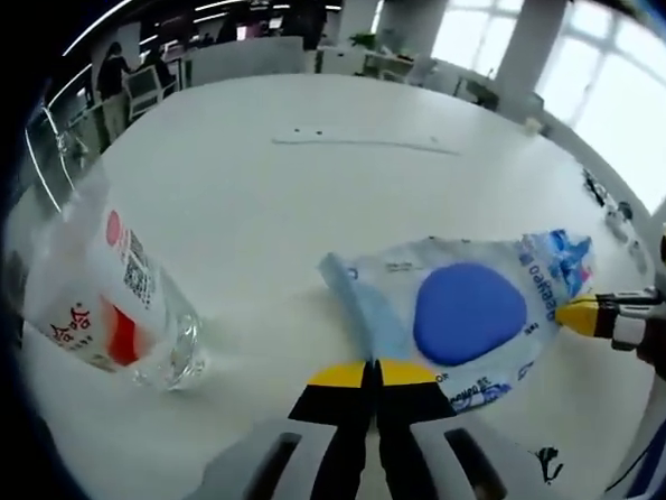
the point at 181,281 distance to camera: 15.5cm
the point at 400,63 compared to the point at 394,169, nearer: The point at 394,169
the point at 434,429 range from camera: 5.0cm
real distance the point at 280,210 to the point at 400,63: 310.1cm
